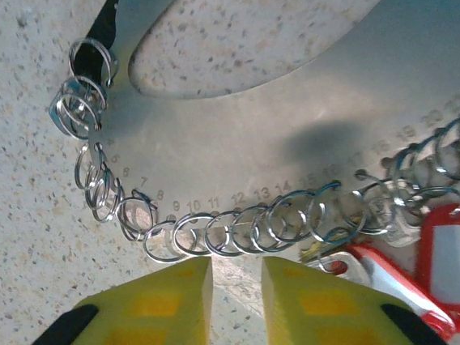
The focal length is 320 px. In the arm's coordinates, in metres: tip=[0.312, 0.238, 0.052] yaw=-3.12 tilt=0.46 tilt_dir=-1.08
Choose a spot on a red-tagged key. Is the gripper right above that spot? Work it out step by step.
Red-tagged key: pixel (454, 245)
Spot straight below the gripper: (258, 231)
Gap right in the picture: about 0.073 m
Gap up in the picture: about -0.001 m
Picture right, in the arm's axes = (cos(yaw), sin(yaw)) = (cos(-3.12), sin(-3.12)) = (-1.000, -0.022)
Picture up, in the arm's axes = (-sin(yaw), cos(yaw)) = (0.022, -1.000)
Move = gap right * picture right + gap up * picture up = 0.073 * (-1.000, -0.022) + (-0.001) * (0.022, -1.000) = (-0.073, -0.001) m
Goal = tip + move = (0.312, 0.238) + (-0.073, -0.001) = (0.239, 0.237) m
Distance to move = sqrt((-0.073)^2 + (-0.001)^2) = 0.073 m
Lined up (within 0.02 m)? 0.073 >= 0.02, so no
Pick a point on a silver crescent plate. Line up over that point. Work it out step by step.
Silver crescent plate: pixel (402, 74)
Spot straight below the gripper: (258, 231)
Gap right in the picture: about 0.054 m
Gap up in the picture: about 0.062 m
Picture right, in the arm's axes = (cos(yaw), sin(yaw)) = (cos(-3.12), sin(-3.12)) = (-1.000, -0.022)
Picture up, in the arm's axes = (-sin(yaw), cos(yaw)) = (0.022, -1.000)
Move = gap right * picture right + gap up * picture up = 0.054 * (-1.000, -0.022) + 0.062 * (0.022, -1.000) = (-0.053, -0.063) m
Goal = tip + move = (0.312, 0.238) + (-0.053, -0.063) = (0.259, 0.175) m
Distance to move = sqrt((-0.053)^2 + (-0.063)^2) = 0.082 m
Lined up before the move (within 0.02 m)? 0.082 >= 0.02, so no
